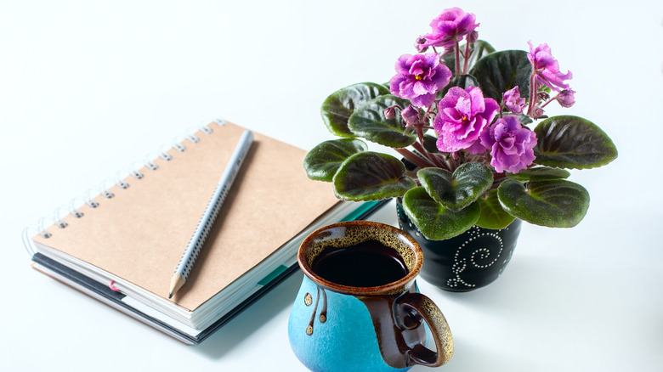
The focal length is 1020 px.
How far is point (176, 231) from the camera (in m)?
0.754
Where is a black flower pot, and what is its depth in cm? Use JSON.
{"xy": [464, 255], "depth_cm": 68.0}
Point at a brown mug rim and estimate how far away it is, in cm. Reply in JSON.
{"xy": [354, 289], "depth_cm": 59.3}
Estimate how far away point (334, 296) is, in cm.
60.2
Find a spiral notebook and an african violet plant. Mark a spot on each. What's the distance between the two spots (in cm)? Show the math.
Spiral notebook: pixel (164, 226), depth ≈ 75.9 cm
African violet plant: pixel (461, 135), depth ≈ 61.1 cm
Offset across the image ≈ 21.1 cm
Depth offset = 75.9 - 61.1 = 14.8 cm
Total distance = √(offset across the image² + depth offset²) = √(21.1² + 14.8²) = 25.8 cm
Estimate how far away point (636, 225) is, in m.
0.792
